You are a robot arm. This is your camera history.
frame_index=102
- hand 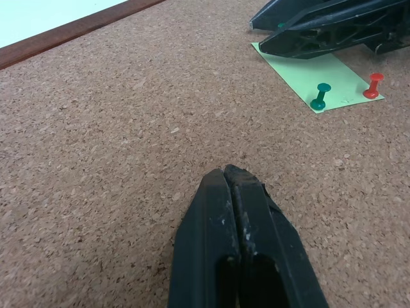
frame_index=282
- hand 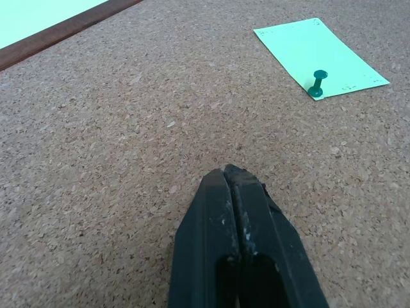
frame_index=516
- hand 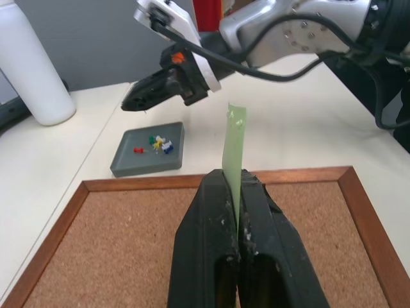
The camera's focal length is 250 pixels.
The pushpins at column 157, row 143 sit 34 centimeters from the camera.
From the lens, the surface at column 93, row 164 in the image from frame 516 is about 35 centimeters away.
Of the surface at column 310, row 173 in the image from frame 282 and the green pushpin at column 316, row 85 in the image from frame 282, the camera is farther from the green pushpin at column 316, row 85 in the image from frame 282.
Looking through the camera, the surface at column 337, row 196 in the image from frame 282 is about 10 centimeters away.
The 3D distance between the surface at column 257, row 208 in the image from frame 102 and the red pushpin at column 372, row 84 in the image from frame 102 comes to 12 centimeters.
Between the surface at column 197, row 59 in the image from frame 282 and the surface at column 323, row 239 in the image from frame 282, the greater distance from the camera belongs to the surface at column 197, row 59 in the image from frame 282.
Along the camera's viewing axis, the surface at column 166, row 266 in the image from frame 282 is 9 centimeters out.
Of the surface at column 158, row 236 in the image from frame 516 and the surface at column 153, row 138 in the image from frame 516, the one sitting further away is the surface at column 153, row 138 in the image from frame 516.
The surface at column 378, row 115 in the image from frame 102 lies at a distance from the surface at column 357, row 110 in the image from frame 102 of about 1 centimeter.
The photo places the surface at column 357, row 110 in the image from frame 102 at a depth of 14 centimeters.
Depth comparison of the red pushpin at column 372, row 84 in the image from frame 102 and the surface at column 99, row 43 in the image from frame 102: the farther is the surface at column 99, row 43 in the image from frame 102.
